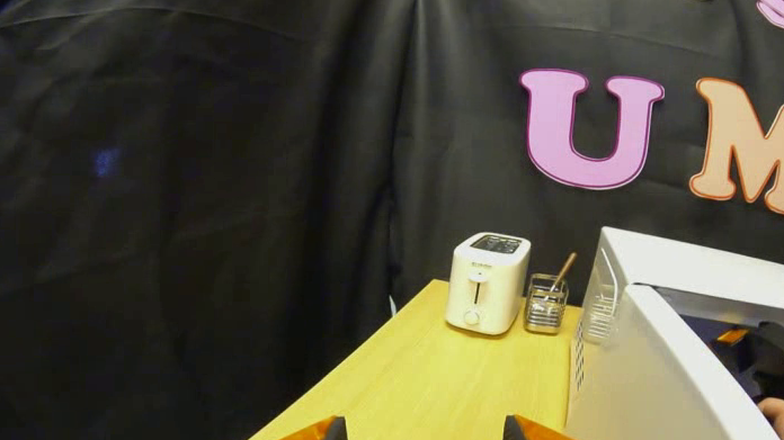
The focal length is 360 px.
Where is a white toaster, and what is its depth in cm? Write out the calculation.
Location: (492, 254)
Edges: (449, 276), (522, 289)
Size in the image = √((522 - 449)² + (289 - 276)²) = 74 px
Real size ≈ 12.7 cm
Depth = focal length · real size / size in the image = 360 · 12.7 / 74 = 61.8 cm
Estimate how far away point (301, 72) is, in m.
0.519
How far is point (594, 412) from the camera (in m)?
0.311
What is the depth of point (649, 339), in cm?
23.5
